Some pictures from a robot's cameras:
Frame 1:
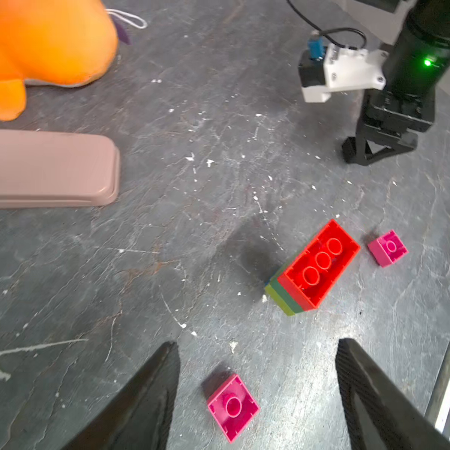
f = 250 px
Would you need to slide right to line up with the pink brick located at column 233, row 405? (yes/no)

no

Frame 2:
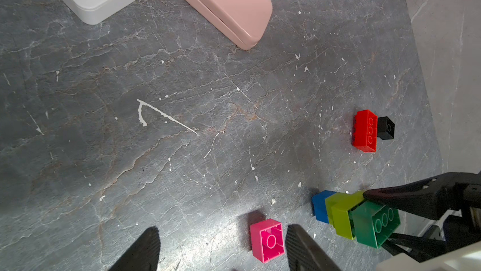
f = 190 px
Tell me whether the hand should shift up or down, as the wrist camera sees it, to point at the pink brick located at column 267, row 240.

down

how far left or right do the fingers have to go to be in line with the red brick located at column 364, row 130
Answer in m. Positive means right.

0.243

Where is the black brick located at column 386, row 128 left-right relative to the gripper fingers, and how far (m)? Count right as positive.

0.307

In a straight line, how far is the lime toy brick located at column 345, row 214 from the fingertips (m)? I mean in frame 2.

0.193

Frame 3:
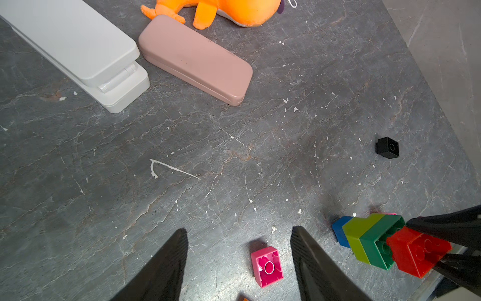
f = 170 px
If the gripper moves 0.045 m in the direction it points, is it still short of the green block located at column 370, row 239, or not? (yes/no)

yes

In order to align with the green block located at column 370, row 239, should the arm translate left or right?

right

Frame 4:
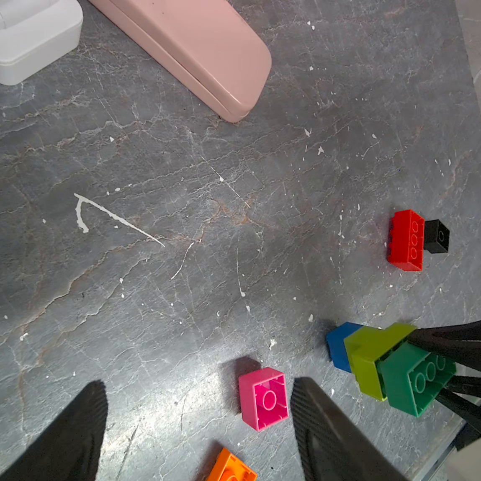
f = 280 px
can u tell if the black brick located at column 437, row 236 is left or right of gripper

right

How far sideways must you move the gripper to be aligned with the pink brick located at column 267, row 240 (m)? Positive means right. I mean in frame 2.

0.049

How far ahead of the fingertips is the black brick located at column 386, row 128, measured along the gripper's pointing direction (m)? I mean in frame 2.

0.261

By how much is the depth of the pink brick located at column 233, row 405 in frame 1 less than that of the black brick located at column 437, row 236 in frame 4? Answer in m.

0.155

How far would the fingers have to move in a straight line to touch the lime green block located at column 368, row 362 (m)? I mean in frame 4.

0.181

